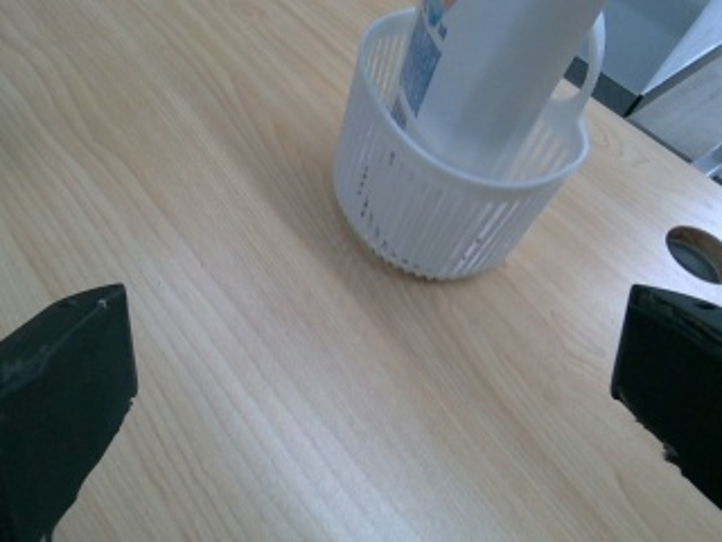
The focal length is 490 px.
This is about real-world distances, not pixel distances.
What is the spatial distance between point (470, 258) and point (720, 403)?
20.0 cm

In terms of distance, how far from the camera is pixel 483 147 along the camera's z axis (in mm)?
221

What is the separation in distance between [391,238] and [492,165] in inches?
2.58

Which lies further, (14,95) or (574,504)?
(14,95)

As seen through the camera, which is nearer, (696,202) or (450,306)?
(450,306)

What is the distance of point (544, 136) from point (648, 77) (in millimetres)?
1481

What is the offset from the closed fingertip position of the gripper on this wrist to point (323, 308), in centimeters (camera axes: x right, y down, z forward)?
(-2.2, 1.2, 15.5)

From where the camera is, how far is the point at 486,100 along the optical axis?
203 millimetres

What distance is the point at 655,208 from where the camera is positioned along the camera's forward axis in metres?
0.368

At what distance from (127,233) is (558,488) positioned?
26.0cm

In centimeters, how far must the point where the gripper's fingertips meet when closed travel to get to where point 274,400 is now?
13.8

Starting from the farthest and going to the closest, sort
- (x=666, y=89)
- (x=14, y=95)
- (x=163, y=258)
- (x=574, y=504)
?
(x=666, y=89) > (x=14, y=95) > (x=163, y=258) > (x=574, y=504)

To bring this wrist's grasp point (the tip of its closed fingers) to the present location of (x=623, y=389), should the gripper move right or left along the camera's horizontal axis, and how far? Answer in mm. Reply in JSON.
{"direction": "right", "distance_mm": 45}

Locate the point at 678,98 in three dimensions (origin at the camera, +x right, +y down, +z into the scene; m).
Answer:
(1.014, -0.555, 1.637)

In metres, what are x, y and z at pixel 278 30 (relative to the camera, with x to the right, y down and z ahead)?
(-0.071, -0.206, 0.415)

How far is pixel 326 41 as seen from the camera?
0.419 meters

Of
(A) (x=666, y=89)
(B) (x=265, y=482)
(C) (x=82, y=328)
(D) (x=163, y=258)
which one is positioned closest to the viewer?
(C) (x=82, y=328)

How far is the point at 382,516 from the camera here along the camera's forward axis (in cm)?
21.3

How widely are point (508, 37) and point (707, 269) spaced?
26.2cm

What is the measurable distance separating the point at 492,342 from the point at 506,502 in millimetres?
82

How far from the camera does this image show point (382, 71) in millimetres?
287

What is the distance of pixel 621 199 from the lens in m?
0.368

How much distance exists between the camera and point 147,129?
32.0 centimetres

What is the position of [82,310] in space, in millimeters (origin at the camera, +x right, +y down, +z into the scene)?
(-43, 6, 73)

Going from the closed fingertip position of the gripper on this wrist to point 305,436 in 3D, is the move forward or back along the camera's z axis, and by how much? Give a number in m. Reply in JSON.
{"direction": "forward", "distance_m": 0.113}

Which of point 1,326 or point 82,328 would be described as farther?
point 1,326

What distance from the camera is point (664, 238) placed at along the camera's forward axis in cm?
35.2
